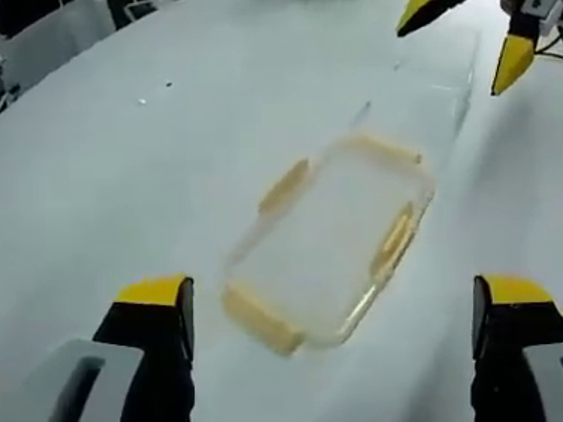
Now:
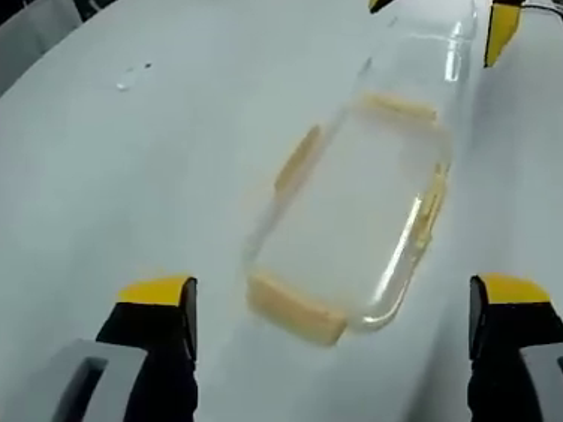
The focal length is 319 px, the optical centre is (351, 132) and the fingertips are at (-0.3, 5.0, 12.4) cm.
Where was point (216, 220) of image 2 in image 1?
[207, 232]
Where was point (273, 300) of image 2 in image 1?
[243, 309]
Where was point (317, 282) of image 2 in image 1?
[285, 298]
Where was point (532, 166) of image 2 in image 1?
[508, 212]
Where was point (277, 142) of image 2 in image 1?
[270, 170]
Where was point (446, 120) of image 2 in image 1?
[431, 163]
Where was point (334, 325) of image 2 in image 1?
[292, 338]
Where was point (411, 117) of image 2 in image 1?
[396, 158]
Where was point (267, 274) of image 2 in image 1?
[240, 286]
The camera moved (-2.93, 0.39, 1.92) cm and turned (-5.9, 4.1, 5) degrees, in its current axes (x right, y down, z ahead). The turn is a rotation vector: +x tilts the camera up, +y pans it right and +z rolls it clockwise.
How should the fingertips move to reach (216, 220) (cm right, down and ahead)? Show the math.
Match in image 1: (207, 232)
Lens distortion: too large to triangulate
Depth ≈ 21.4 cm
Right of the camera ≈ -10.0 cm
Down from the camera ≈ 6.5 cm
Offset = (right, down, depth) − fingertips = (-10.0, 6.5, 21.4) − (-0.3, 5.0, 12.4) = (-9.7, 1.5, 9.0) cm
Would the fingertips close on that exact spot? no
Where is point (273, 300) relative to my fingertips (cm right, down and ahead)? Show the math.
Match in image 1: (243, 309)
Lens distortion: too large to triangulate
Depth ≈ 17.2 cm
Right of the camera ≈ -4.8 cm
Down from the camera ≈ 10.3 cm
Offset = (right, down, depth) − fingertips = (-4.8, 10.3, 17.2) − (-0.3, 5.0, 12.4) = (-4.5, 5.3, 4.8) cm
Would the fingertips close on that exact spot? no
